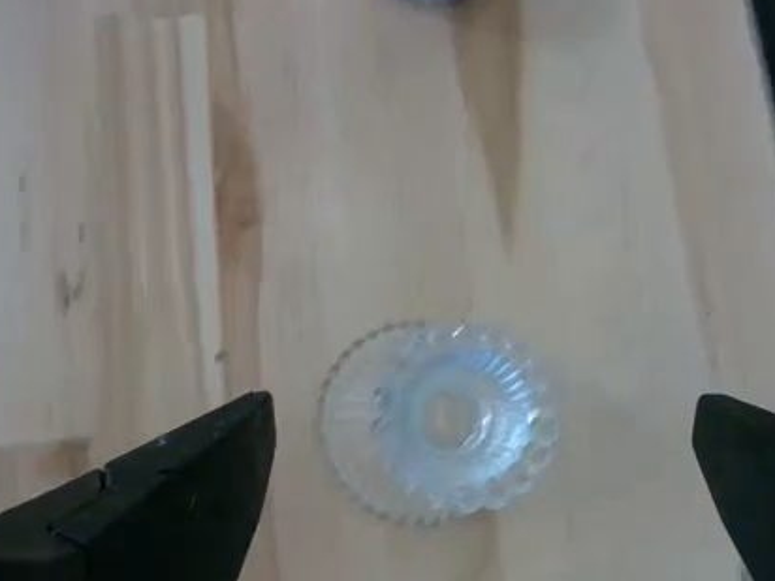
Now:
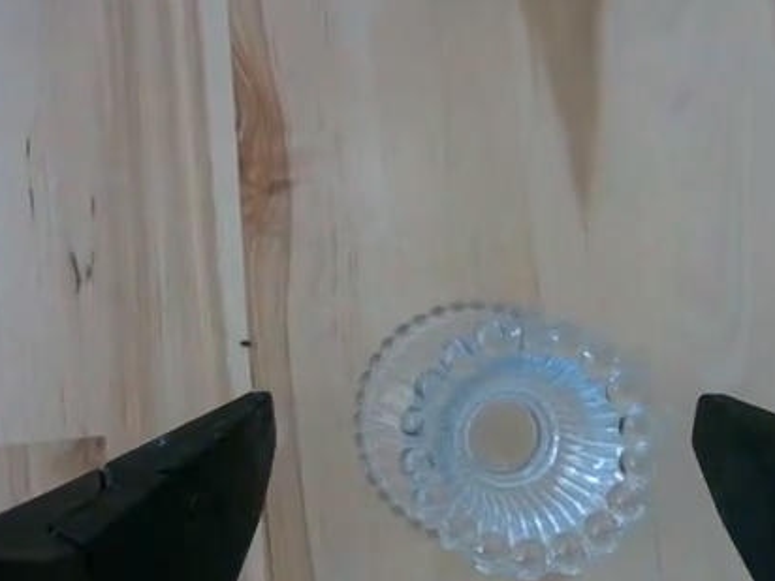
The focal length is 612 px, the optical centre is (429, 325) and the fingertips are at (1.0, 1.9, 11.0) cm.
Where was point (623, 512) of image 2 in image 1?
[534, 462]
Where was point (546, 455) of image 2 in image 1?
[480, 425]
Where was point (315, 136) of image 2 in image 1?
[281, 178]
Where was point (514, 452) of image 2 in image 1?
[457, 423]
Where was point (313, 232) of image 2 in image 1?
[280, 260]
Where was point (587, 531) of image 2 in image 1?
[508, 478]
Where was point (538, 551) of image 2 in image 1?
[475, 497]
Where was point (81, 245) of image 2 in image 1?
[71, 267]
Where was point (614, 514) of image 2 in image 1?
[528, 465]
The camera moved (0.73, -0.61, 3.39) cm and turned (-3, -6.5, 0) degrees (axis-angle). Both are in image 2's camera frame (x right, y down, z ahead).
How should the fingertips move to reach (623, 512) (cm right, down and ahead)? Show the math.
Match in image 1: (534, 462)
Lens distortion: small
Corrected for the turn = (534, 462) rotated by (3, 6.5, 0) degrees = (606, 432)
Parallax in y = 432 - 512 = -80 px
Pixels from centre = 432 - 325 = 107 px
Depth = (focal length · move down - pixels from centre · move ahead) / parallax = (612 · (-0.61) - 107 · 3.39) / (-80) = (-373.32 - 362.73) / (-80) = -736.05 / (-80) = 9.2 cm
Right of the camera = (x - centre x) · depth / focal length = (623 - 429) · 9.2 / 612 = 2.9 cm
Down from the camera = (y - centre y) · depth / focal length = (512 - 325) · 9.2 / 612 = 2.8 cm
Offset = (right, down, depth) - fingertips = (2.9, 2.8, 9.2) - (1.0, 1.9, 11.0) = (1.9, 0.9, -1.8) cm
If I closed now, would that point be between the fingertips? yes
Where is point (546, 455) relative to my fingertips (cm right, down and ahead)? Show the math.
Match in image 1: (480, 425)
Lens distortion: small
Corrected for the turn = (480, 425) rotated by (3, 6.5, 0) degrees = (550, 394)
Parallax in y = 394 - 455 = -61 px
Pixels from centre = 394 - 325 = 69 px
Depth = (focal length · move down - pixels from centre · move ahead) / parallax = (612 · (-0.61) - 69 · 3.39) / (-61) = (-373.32 - 233.91) / (-61) = -607.23 / (-61) = 10.0 cm
Right of the camera = (x - centre x) · depth / focal length = (546 - 429) · 10.0 / 612 = 1.9 cm
Down from the camera = (y - centre y) · depth / focal length = (455 - 325) · 10.0 / 612 = 2.1 cm
Offset = (right, down, depth) - fingertips = (1.9, 2.1, 10.0) - (1.0, 1.9, 11.0) = (0.9, 0.2, -1.0) cm
If I closed now, would that point be between the fingertips? yes
